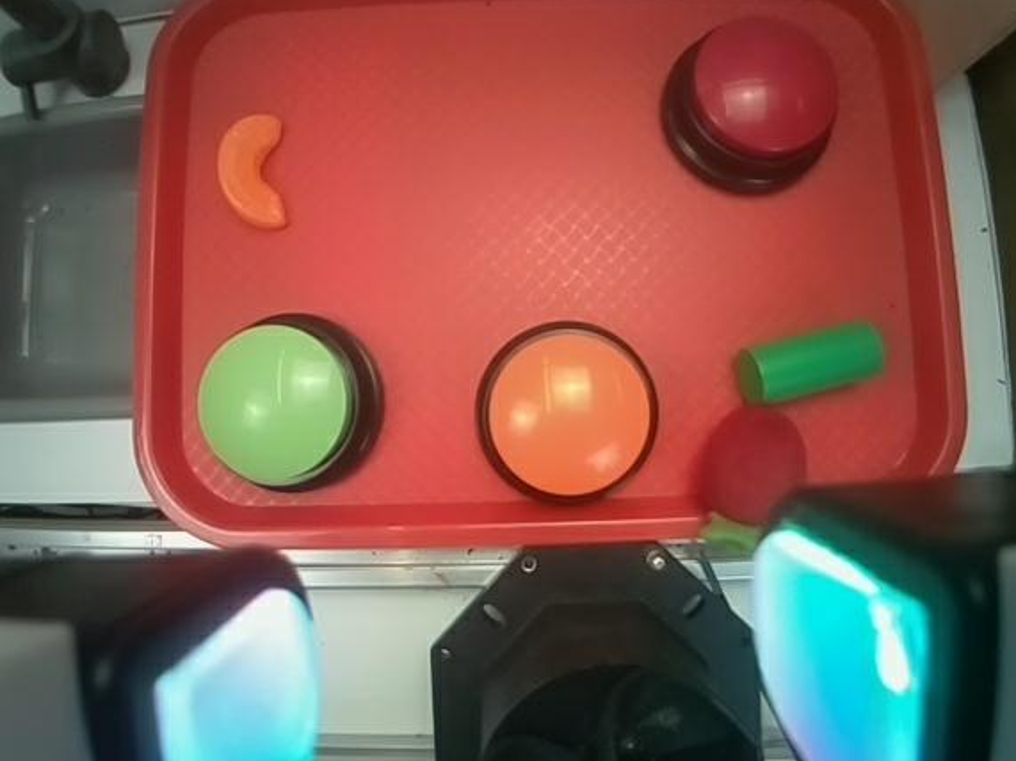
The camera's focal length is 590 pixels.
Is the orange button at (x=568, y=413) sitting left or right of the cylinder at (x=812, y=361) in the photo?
left

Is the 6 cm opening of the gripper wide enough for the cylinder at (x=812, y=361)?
yep

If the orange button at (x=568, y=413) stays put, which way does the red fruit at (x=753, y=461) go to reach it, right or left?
left

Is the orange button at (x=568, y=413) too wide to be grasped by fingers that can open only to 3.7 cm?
yep

